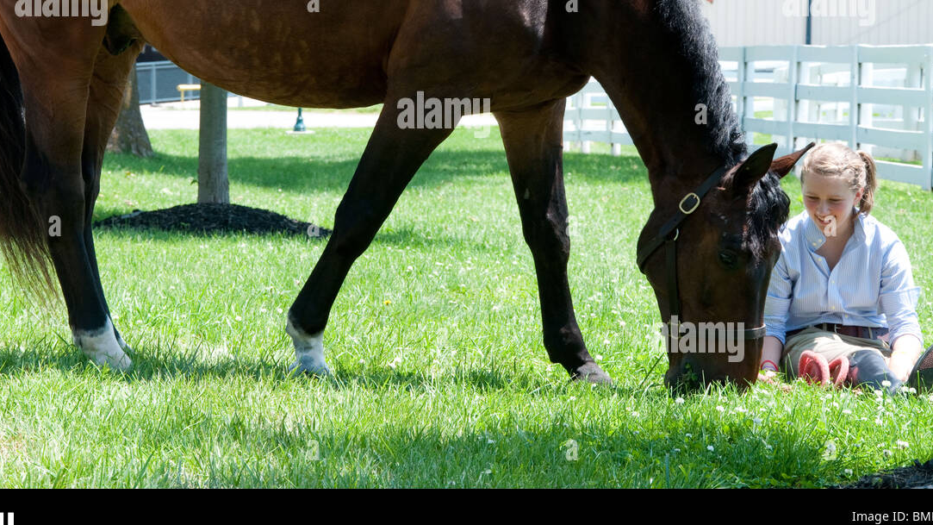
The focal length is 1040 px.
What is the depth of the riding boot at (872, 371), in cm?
430.1
